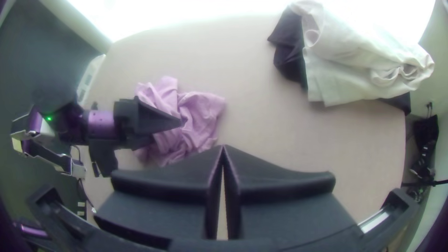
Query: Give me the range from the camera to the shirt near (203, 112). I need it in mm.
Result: ~293 millimetres
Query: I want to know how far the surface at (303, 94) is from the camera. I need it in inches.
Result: ~10.3 inches
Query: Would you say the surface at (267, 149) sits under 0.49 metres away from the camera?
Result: yes
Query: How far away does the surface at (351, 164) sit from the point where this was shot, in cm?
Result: ~18.7 centimetres
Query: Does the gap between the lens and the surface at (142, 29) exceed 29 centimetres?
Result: yes
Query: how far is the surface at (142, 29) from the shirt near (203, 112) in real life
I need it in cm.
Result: ~60.3 centimetres
